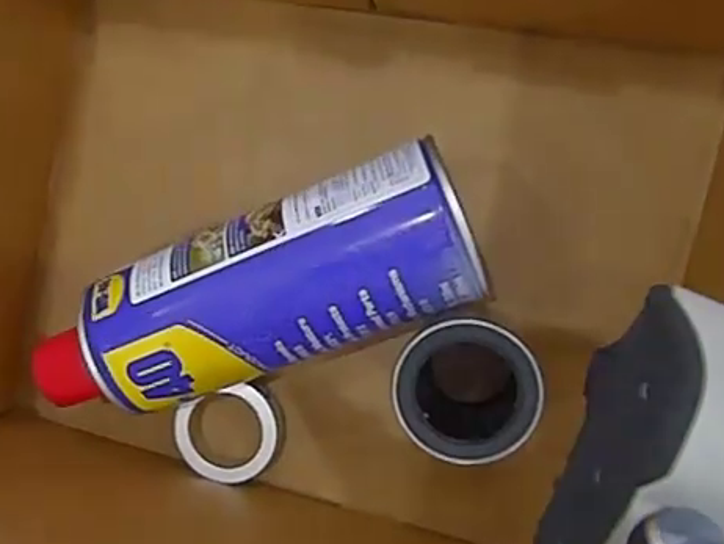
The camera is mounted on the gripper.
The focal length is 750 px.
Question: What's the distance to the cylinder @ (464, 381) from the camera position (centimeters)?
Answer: The depth is 28.0 cm.

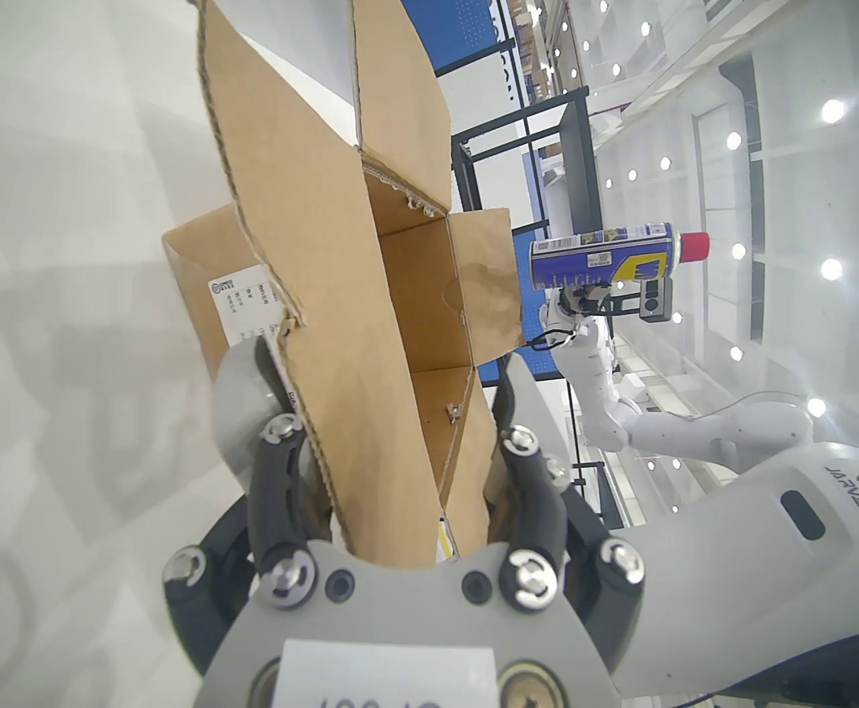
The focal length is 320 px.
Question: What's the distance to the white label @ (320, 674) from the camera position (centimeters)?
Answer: The depth is 4.7 cm.

